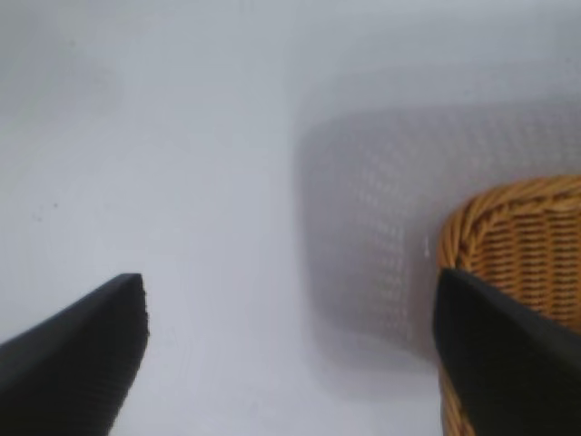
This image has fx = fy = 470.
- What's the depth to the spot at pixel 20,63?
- 27.2 cm
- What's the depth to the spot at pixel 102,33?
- 27.4 cm
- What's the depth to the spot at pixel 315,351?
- 31.7 cm
